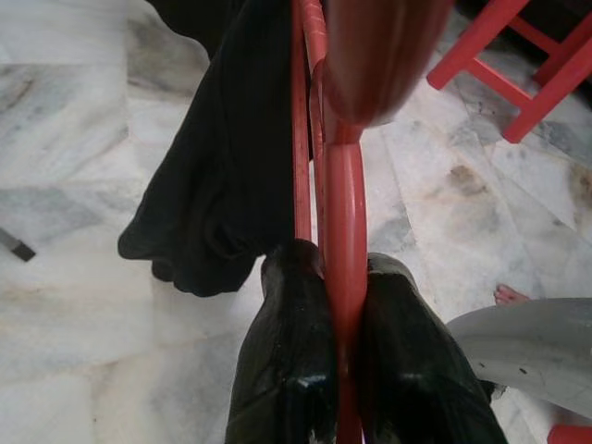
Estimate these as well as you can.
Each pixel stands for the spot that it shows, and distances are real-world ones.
The spot at pixel column 136, row 313 and the spot at pixel column 106, row 64 are 0.61 m apart.
The actual distance between the spot at pixel column 118, row 27 and the spot at pixel column 119, row 177 is close to 0.43 m.
A string stretched from the spot at pixel column 436, row 142 to the spot at pixel column 523, row 281 would measure 0.43 m.
The spot at pixel column 555, row 55 has a depth from the camera of 1.16 m.
